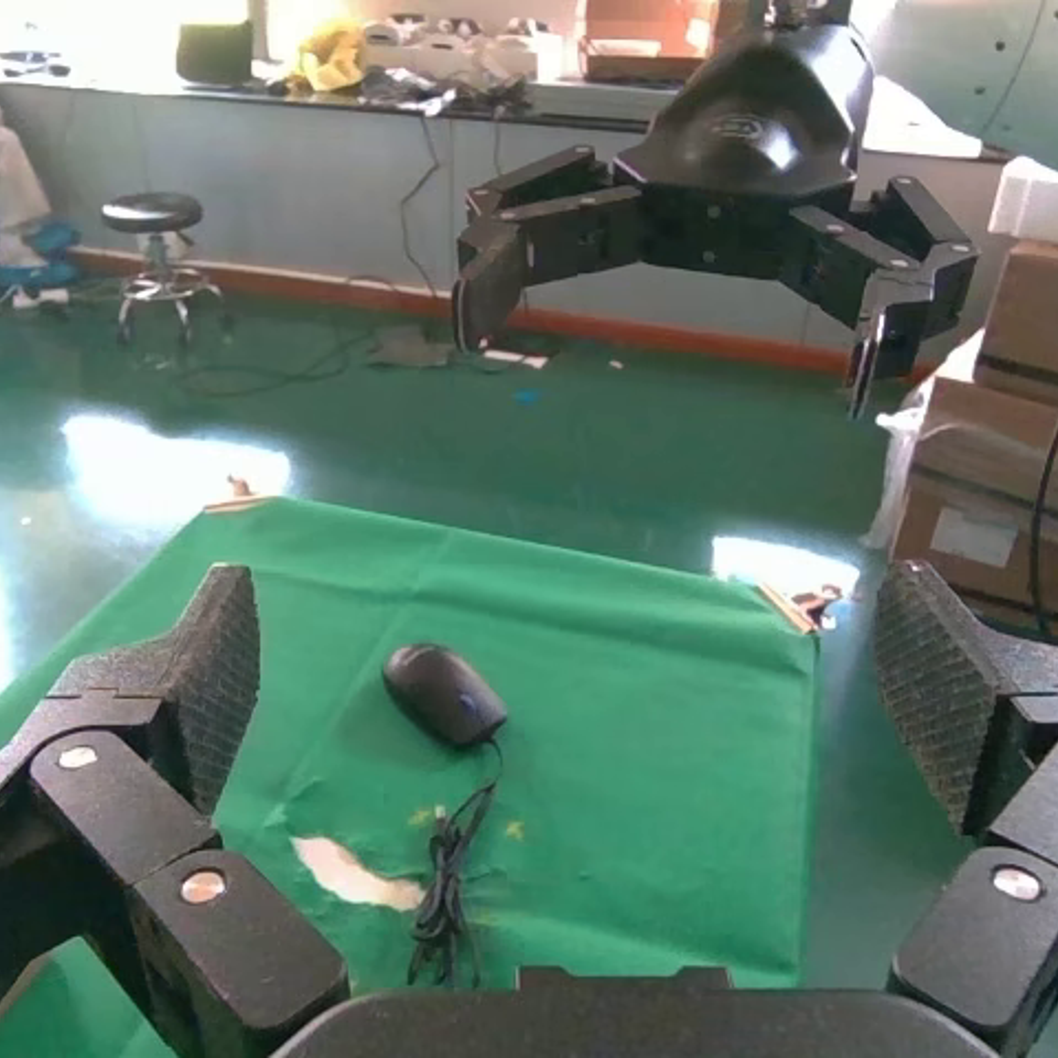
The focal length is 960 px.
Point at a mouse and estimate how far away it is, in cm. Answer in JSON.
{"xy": [439, 688], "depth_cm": 69.3}
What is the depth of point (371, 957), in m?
0.542
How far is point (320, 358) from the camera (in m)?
2.880
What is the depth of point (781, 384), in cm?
286.3
